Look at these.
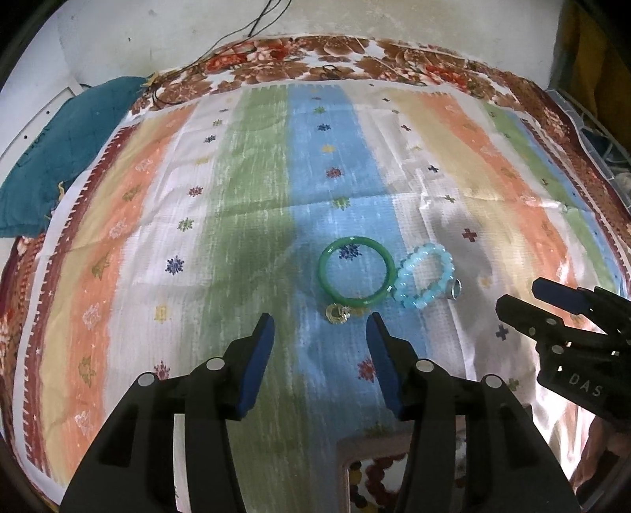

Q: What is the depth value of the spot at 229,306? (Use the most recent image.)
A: 21 cm
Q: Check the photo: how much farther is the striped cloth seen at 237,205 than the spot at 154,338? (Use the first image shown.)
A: 9 cm
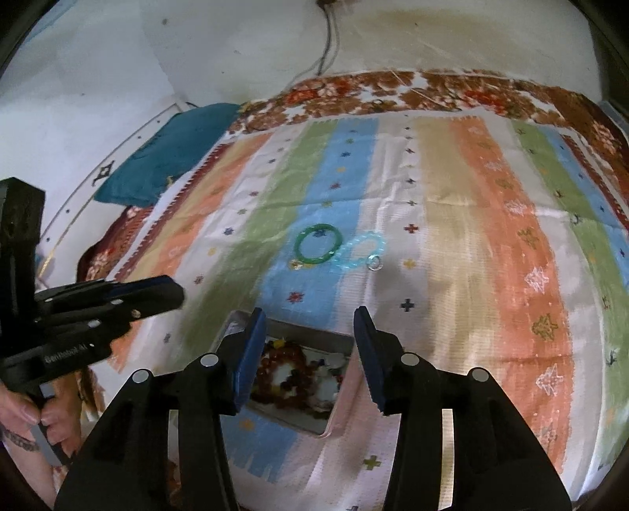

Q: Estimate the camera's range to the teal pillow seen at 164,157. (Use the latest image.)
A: 70 cm
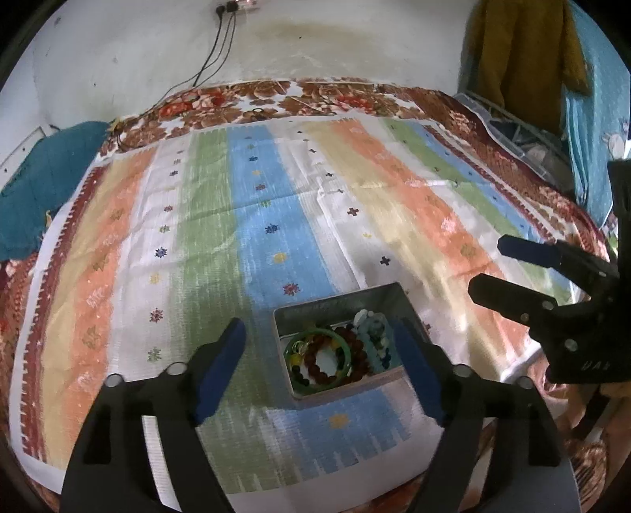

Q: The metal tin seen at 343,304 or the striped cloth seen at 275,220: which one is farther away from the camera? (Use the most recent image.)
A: the striped cloth
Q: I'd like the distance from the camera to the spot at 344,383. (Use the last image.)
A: 24 cm
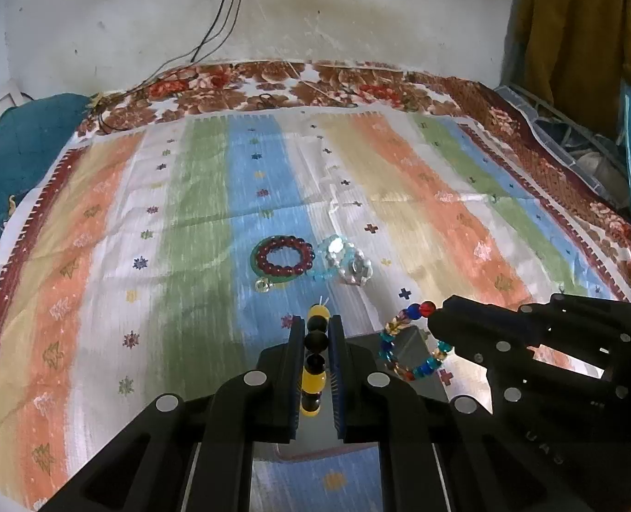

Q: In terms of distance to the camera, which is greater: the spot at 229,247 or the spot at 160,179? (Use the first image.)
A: the spot at 160,179
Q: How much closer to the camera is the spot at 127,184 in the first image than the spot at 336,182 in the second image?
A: 14 cm
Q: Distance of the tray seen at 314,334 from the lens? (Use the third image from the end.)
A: 22 cm
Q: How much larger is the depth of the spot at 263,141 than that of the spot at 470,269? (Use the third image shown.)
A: 20 cm
